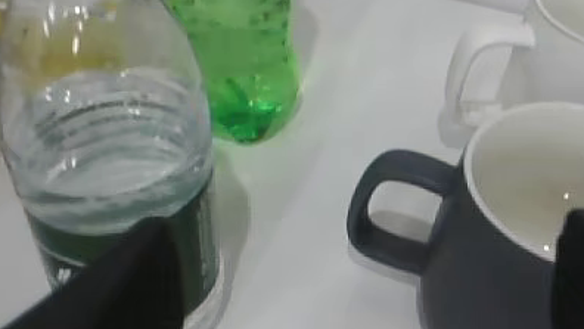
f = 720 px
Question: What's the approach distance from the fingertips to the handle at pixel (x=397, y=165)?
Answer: 12.9 centimetres

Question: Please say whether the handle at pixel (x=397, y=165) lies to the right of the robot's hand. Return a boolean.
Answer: true

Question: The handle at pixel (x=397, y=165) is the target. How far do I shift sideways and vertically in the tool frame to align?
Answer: right by 1.1 centimetres / down by 4.8 centimetres

